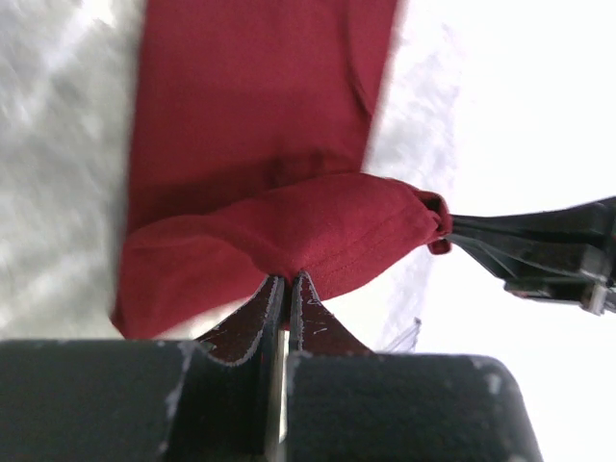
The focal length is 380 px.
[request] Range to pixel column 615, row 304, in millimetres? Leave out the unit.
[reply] 262
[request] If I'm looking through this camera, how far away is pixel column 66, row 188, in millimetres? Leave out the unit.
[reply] 193
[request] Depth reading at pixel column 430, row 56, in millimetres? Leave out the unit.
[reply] 460
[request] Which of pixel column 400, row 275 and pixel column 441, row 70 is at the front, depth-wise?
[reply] pixel column 441, row 70
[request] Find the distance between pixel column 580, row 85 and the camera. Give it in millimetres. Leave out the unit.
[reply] 579
